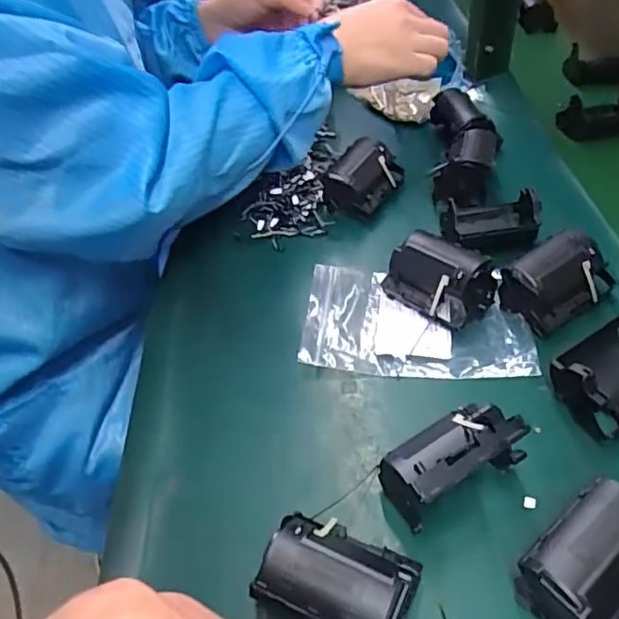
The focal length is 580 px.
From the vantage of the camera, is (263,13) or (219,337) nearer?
(219,337)

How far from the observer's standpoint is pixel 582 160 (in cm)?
55.9

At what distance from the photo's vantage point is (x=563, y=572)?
0.237m

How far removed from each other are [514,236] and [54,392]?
0.414 m

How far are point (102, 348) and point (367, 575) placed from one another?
0.378 meters

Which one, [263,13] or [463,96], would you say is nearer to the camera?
[463,96]

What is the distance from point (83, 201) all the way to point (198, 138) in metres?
0.091

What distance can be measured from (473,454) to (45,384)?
1.297ft

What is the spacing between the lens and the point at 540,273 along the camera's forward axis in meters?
0.369

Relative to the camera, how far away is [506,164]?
21.59 inches

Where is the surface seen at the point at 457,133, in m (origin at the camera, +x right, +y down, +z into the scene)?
(0.138, -0.161, 0.529)

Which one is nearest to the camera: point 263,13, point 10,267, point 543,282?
point 543,282

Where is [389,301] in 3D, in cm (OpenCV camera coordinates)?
(6.0, -0.5, 42.1)

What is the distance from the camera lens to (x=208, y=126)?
438 millimetres

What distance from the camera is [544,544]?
9.85 inches

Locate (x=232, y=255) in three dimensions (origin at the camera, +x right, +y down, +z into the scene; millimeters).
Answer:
(-61, -43, 476)

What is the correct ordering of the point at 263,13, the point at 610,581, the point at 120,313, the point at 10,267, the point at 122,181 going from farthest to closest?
the point at 263,13, the point at 120,313, the point at 10,267, the point at 122,181, the point at 610,581

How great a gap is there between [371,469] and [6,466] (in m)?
0.377

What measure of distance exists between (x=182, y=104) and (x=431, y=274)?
0.730 feet

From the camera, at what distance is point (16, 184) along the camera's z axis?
395 millimetres

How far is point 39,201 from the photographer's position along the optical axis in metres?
0.402

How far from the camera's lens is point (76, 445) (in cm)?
55.6
